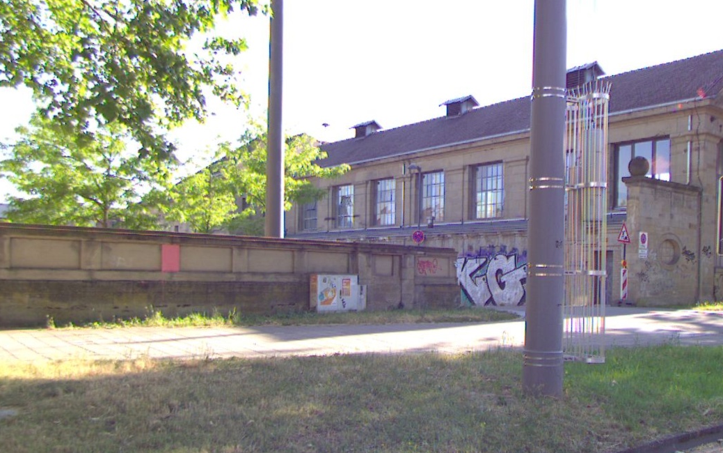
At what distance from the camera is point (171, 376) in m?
7.62

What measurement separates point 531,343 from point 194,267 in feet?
28.8

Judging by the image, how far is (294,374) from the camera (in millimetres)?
7948

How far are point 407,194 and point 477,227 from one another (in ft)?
35.9

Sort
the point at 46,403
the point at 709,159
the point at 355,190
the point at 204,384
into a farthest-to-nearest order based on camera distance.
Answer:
the point at 355,190 > the point at 709,159 > the point at 204,384 > the point at 46,403

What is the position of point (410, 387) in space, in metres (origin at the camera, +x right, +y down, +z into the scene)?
(0.54, 1.67, 7.38)

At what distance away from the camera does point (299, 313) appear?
14.7 m

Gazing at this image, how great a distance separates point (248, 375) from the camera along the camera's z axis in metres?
7.81

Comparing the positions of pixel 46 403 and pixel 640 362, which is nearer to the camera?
pixel 46 403

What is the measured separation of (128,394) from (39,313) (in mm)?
6724

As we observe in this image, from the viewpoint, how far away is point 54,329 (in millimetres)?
11688

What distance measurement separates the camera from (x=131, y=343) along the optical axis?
33.5ft

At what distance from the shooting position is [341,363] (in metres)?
8.92

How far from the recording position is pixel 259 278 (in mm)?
15191

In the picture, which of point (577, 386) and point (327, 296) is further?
point (327, 296)

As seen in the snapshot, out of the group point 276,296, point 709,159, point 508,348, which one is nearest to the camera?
point 508,348

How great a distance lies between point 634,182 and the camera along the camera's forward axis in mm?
24440

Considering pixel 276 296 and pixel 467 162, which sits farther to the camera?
pixel 467 162

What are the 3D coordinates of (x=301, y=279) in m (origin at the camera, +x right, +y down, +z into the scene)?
(-1.36, 1.17, 15.83)

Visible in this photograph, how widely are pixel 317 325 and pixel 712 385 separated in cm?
742

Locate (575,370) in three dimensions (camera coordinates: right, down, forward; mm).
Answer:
(2703, 1742, 8477)

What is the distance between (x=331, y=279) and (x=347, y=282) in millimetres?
448

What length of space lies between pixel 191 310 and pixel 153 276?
0.97 meters
